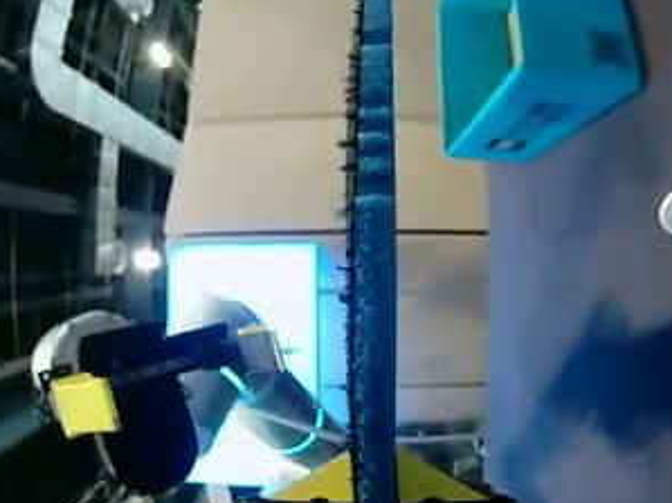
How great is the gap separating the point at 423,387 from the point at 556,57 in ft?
6.266

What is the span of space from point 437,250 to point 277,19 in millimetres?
1485

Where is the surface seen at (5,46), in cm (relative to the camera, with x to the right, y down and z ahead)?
(-364.8, -227.3, 389.0)

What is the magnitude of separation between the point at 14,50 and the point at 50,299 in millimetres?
3112

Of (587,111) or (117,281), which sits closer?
(587,111)

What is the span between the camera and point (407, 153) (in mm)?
2172

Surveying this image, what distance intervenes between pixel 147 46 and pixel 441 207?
19.619 feet

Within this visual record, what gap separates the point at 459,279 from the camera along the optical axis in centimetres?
203.4

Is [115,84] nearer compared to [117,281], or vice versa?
[115,84]

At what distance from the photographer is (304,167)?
2188 millimetres

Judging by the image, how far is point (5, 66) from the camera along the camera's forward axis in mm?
4000

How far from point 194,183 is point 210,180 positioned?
0.260 ft

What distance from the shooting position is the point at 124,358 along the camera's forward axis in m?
0.279

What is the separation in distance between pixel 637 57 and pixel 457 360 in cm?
185.2

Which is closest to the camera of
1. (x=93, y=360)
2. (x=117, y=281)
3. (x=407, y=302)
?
(x=93, y=360)

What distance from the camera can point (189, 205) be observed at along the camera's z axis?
7.020 ft

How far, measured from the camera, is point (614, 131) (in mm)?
460

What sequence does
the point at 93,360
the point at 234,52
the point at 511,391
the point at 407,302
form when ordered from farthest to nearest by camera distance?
the point at 234,52 > the point at 407,302 > the point at 511,391 > the point at 93,360

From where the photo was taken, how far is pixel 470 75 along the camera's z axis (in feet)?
2.484

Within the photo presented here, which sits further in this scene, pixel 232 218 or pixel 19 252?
pixel 19 252

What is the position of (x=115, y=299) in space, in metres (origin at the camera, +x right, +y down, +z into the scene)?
(-3.297, 0.676, 6.509)

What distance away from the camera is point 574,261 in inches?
22.60

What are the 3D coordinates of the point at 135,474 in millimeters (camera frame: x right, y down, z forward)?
(-133, 142, 264)
